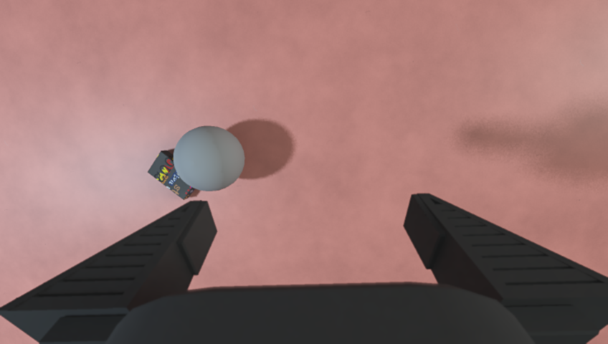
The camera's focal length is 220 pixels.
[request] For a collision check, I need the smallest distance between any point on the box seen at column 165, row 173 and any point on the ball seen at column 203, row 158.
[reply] About 1.3cm
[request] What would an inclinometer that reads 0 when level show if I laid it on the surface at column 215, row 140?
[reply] About 51°
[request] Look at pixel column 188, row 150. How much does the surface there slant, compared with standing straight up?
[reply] About 69°
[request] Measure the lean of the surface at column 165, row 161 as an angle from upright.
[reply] About 90°
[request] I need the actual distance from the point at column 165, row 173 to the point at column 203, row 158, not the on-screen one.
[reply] About 9.7cm
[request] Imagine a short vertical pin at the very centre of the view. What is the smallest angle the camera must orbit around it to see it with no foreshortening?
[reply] About 79°
